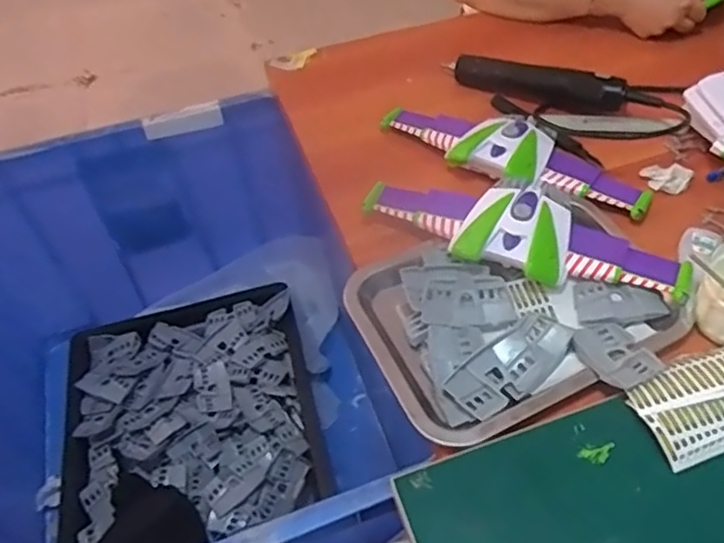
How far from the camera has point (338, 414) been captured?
3.084 feet

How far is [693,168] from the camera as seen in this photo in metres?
0.646

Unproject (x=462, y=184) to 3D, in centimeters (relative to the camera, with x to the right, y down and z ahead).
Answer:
(10.3, -8.8, 65.4)

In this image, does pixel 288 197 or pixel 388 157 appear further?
pixel 288 197

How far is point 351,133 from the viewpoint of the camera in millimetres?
725

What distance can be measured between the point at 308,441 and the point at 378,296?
0.368 meters

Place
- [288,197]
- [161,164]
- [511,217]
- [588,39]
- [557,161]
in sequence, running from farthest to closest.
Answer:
[288,197] → [161,164] → [588,39] → [557,161] → [511,217]

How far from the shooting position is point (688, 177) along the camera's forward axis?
0.620 metres

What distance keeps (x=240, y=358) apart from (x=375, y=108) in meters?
0.398

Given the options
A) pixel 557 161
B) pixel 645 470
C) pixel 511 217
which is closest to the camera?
pixel 645 470

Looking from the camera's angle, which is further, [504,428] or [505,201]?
[505,201]

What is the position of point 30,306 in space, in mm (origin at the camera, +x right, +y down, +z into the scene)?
(-487, 51, 1001)

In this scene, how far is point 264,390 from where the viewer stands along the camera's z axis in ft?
2.907

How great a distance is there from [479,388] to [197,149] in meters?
0.587

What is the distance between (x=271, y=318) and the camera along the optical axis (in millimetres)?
954

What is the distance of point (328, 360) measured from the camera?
96.2 centimetres

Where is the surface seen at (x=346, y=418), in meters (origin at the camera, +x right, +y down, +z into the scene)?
(-0.020, 0.209, 0.935)

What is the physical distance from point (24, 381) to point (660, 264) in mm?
894

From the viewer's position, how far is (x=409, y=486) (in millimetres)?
440

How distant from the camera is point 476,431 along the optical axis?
0.464 meters

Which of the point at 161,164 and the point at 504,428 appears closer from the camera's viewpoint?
the point at 504,428

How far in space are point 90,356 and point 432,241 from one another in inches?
23.42

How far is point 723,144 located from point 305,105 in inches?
18.14
